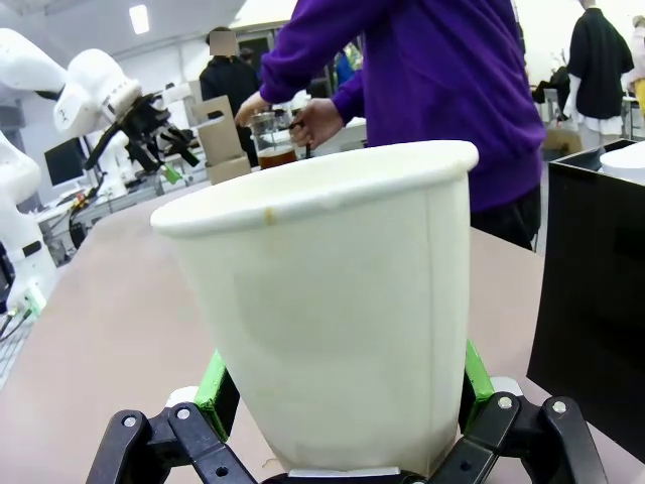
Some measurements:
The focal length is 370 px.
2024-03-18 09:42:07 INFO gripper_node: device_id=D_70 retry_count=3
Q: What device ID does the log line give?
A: D_70
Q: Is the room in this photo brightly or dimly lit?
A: Brightly lit
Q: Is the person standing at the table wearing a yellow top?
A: No
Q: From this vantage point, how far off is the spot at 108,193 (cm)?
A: It's about 205.4 cm away.
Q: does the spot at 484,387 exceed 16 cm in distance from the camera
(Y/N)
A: N
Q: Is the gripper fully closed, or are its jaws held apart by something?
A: Held apart by something
